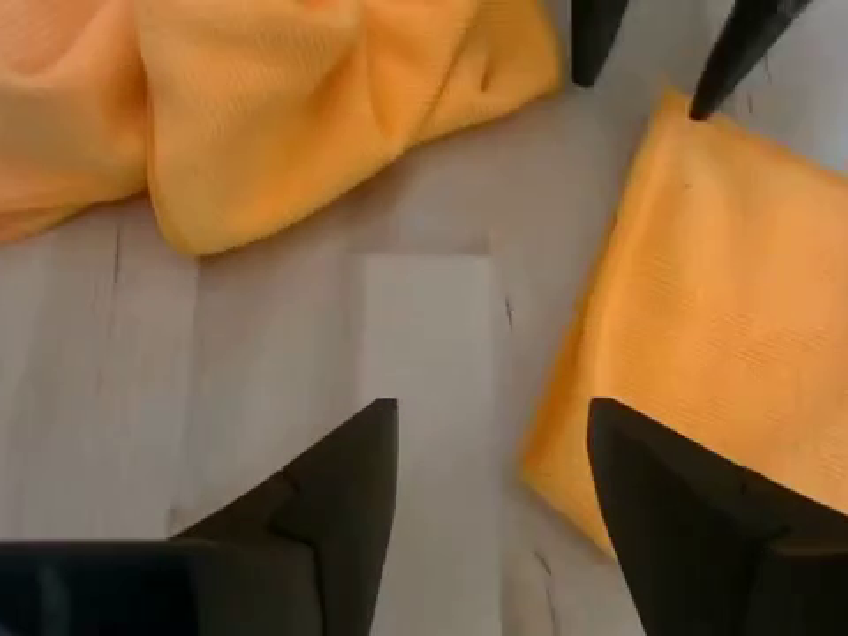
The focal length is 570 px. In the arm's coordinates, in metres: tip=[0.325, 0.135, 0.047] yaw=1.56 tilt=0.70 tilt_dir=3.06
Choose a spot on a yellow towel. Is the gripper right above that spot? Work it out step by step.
Yellow towel: pixel (795, 325)
Where the gripper would land: (472, 454)
Offset right in the picture: about 0.109 m
Offset up in the picture: about 0.043 m
Picture right, in the arm's axes = (cos(yaw), sin(yaw)) = (cos(1.56), sin(1.56)) = (0.011, 1.000)
Picture up, in the arm's axes = (-sin(yaw), cos(yaw)) = (-1.000, 0.011)
Move = offset right * picture right + offset up * picture up = 0.109 * (0.011, 1.000) + 0.043 * (-1.000, 0.011) = (-0.042, 0.109) m
Goal = tip + move = (0.325, 0.135) + (-0.042, 0.109) = (0.283, 0.244) m
Distance to move = sqrt((-0.042)^2 + 0.109^2) = 0.117 m
Lined up (within 0.02 m)? 0.117 >= 0.02, so no
